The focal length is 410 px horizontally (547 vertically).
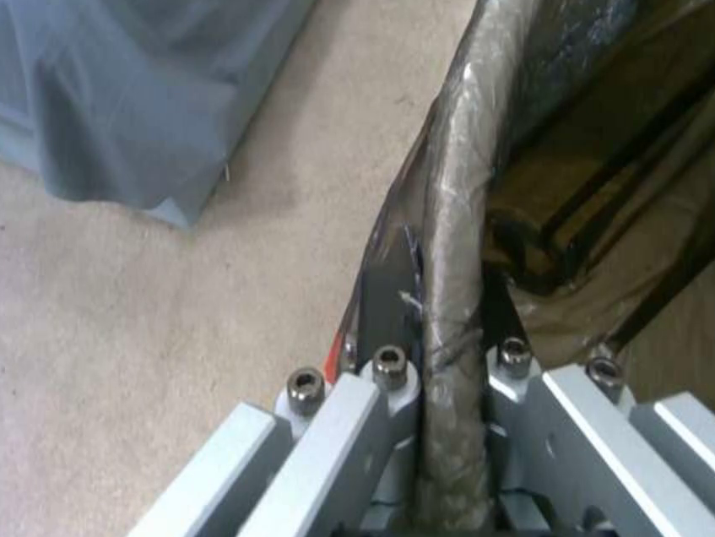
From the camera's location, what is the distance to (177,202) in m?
0.560

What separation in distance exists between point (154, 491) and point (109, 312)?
0.205 meters

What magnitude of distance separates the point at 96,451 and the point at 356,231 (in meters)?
0.365

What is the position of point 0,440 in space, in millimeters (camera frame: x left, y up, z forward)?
(427, -154, 505)

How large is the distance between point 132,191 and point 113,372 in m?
0.188

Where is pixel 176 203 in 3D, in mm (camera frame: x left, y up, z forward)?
(244, 65, 563)

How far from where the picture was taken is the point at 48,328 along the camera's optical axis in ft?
1.837

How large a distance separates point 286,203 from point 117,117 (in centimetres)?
24.3

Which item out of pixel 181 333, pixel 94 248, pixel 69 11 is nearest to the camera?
pixel 69 11

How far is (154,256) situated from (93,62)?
0.264 meters

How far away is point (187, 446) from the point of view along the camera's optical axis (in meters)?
0.469

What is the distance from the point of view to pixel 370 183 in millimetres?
587

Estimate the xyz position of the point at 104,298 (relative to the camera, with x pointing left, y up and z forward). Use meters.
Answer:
(0.343, -0.031, 0.568)

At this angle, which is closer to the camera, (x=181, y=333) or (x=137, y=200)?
(x=137, y=200)

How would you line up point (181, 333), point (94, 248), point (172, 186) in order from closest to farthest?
point (172, 186) → point (181, 333) → point (94, 248)

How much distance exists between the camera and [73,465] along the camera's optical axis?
47.9 cm

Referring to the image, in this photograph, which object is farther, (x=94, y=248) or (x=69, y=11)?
(x=94, y=248)

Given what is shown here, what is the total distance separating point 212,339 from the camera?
52.3cm

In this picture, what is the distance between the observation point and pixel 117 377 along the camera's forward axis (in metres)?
0.517

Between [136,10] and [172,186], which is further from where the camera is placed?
[172,186]

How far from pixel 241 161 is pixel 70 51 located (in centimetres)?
29.4

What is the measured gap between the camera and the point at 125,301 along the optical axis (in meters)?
0.561

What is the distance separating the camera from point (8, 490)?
47.8 cm
